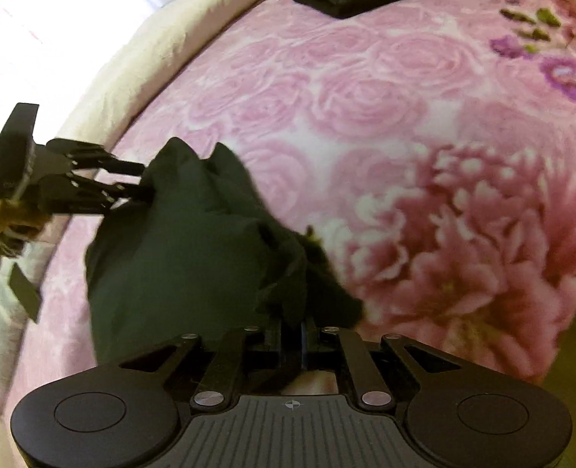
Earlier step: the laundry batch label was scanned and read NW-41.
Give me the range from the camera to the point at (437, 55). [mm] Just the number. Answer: 248
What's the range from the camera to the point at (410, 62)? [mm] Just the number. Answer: 261
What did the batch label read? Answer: The laundry batch label read NW-41.
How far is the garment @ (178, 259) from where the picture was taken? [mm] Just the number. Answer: 222
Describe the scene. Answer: A crumpled piece of dark fabric lies on a surface covered with a floral-print cloth. A black robotic gripper at the left edge is touching or holding the fabric, and part of a black device with two round joints is visible along the bottom. Another dark object is partly visible at the top edge.
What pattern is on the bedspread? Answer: Pink and red flowers
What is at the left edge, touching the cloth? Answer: It is a black robotic gripper.
